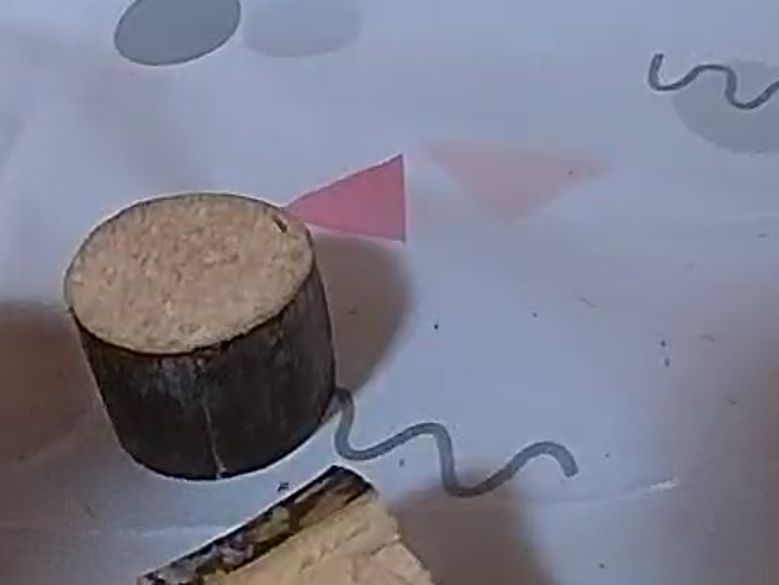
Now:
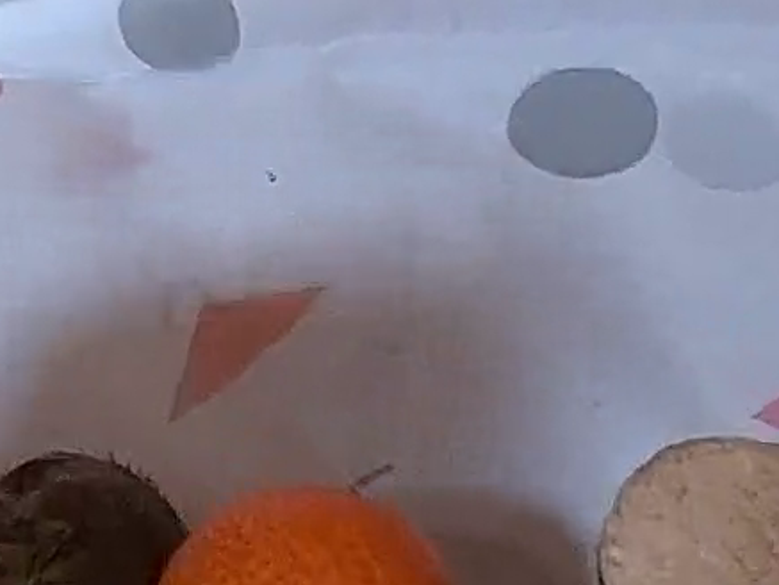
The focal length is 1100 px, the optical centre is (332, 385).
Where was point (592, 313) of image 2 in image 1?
[153, 157]
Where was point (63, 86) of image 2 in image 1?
out of view
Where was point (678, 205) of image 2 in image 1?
[247, 74]
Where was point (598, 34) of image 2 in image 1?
out of view
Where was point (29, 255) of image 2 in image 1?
out of view
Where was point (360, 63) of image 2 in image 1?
[4, 0]
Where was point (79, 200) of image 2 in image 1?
out of view
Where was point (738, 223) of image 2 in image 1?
[292, 80]
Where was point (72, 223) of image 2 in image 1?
out of view
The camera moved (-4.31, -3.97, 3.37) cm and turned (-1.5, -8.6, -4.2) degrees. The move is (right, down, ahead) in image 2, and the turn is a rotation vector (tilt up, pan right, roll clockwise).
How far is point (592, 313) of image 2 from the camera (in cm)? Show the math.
Match in image 1: (153, 157)
Lens distortion: small
Without the rotation = (153, 157) rotated by (1.5, 8.6, 4.2) degrees = (337, 123)
Shift in x = 337 - 592 = -255 px
Pixels from centre = 337 - 332 = 5 px
Depth = (focal length × move right - pixels from centre × move ahead) / shift = (1100 × (-4.31) - 5 × 3.37) / (-255) = (-4741 - 16.85) / (-255) = -4757.85 / (-255) = 18.7 cm
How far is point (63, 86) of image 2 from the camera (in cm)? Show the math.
Match in image 1: out of view, so can't triangulate
Depth by eye ≈ 25.2 cm
